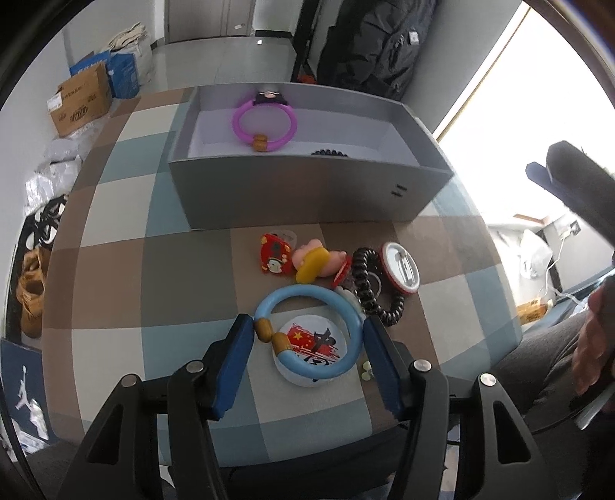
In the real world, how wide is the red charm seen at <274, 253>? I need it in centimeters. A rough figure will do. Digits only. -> 2
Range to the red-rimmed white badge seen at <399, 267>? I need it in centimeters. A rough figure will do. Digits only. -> 16
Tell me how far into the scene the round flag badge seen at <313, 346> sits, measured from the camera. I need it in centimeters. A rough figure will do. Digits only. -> 13
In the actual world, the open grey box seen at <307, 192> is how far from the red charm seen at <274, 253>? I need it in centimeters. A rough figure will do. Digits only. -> 4
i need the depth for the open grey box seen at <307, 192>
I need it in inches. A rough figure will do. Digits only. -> 5
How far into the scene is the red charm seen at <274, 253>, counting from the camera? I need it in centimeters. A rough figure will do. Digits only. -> 14
